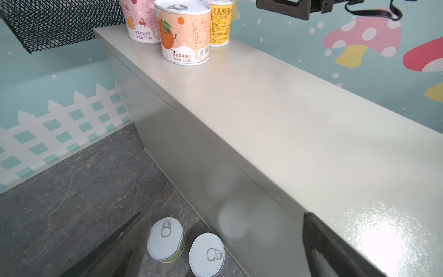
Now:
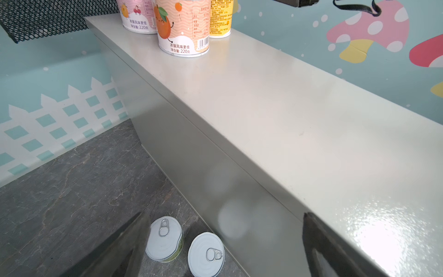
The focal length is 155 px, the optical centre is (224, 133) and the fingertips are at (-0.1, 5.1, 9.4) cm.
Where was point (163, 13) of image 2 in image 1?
[167, 26]
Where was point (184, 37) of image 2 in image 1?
[186, 47]
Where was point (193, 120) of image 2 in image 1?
[194, 124]
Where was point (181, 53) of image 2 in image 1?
[182, 62]
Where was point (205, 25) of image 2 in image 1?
[205, 36]
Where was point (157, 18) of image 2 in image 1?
[161, 30]
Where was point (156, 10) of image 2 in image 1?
[160, 23]
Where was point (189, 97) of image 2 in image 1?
[190, 102]
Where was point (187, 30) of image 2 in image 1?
[188, 41]
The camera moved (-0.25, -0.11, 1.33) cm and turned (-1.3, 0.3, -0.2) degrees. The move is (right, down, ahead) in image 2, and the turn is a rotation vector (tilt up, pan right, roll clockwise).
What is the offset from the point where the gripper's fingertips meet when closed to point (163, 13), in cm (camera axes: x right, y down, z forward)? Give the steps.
Match in image 1: (167, 26)
Lens distortion: small
With the camera's turn undone = (167, 26) rotated by (1.3, -0.3, 0.2) degrees = (166, 20)
Parallax in y = 20 - 13 = 7 px, too small to triangulate
Depth by eye ≈ 18.3 cm
Right of the camera ≈ -7.2 cm
Down from the camera ≈ -13.2 cm
Offset = (right, down, depth) - fingertips = (-7.2, -13.2, 18.3) - (-0.1, 5.1, 9.4) = (-7.1, -18.3, 8.9) cm
Between the fingers? no
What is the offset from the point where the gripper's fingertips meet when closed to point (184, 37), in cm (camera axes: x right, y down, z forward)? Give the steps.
Match in image 1: (186, 47)
Lens distortion: small
With the camera's turn undone = (186, 47) rotated by (1.3, -0.3, 0.2) degrees = (185, 42)
Parallax in y = 42 - 37 = 5 px, too small to triangulate
Depth by eye ≈ 19.8 cm
Right of the camera ≈ -5.1 cm
Down from the camera ≈ -11.5 cm
Offset = (right, down, depth) - fingertips = (-5.1, -11.5, 19.8) - (-0.1, 5.1, 9.4) = (-5.0, -16.6, 10.4) cm
Between the fingers? no
